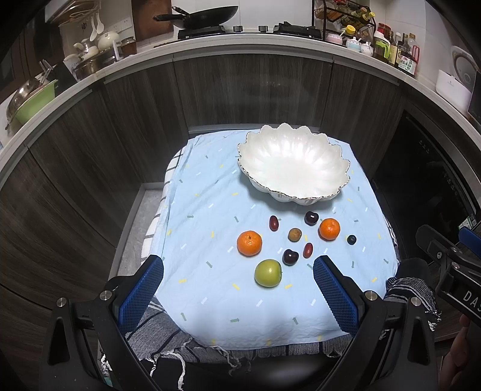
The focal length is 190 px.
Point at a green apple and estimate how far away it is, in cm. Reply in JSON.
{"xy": [268, 273], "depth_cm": 28.5}
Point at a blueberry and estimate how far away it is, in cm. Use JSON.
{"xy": [351, 240], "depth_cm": 33.9}
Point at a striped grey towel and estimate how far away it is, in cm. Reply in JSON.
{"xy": [168, 340], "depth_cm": 22.3}
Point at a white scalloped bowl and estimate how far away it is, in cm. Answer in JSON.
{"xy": [293, 168], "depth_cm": 48.1}
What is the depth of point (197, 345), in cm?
24.0
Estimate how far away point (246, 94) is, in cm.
62.2
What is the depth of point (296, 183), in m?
0.450
